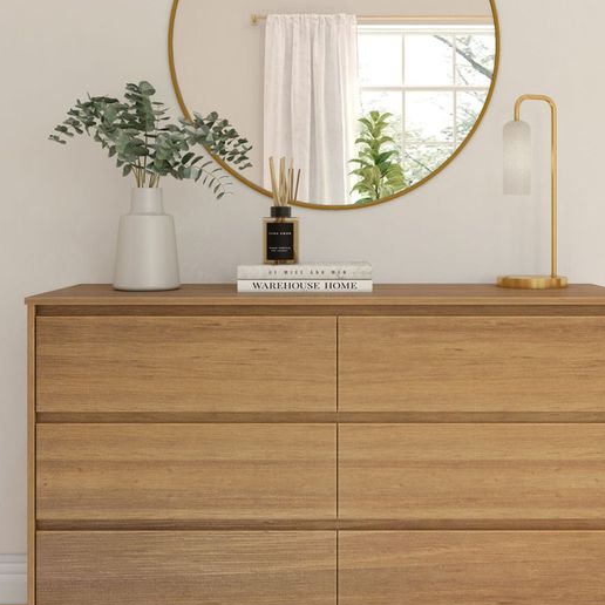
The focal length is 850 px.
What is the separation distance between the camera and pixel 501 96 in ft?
7.89

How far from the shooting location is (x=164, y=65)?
2.43 metres

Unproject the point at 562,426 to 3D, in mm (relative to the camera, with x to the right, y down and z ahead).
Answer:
(586, 279, 1905)

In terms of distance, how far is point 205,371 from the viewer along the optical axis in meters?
1.94

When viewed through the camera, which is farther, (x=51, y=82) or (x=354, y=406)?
(x=51, y=82)

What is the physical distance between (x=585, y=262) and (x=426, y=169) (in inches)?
20.9

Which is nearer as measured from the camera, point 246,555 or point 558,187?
point 246,555

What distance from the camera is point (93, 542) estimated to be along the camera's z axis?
1960 mm

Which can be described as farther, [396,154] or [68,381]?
[396,154]

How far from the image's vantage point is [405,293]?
6.59 feet

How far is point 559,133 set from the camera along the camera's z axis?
7.87 feet

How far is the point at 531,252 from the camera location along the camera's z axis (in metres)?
2.44

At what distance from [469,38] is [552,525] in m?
1.35

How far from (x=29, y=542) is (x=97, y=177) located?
1033 millimetres

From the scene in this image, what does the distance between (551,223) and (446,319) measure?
24.5 inches

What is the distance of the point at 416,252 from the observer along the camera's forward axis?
244cm

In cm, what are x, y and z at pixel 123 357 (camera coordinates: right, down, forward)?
(-40, 12, 194)

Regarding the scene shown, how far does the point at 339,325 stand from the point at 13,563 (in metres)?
1.32

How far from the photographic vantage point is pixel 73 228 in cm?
247

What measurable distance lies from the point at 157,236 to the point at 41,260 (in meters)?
0.54

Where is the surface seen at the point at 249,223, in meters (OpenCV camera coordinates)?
(-0.15, -0.23, 2.45)
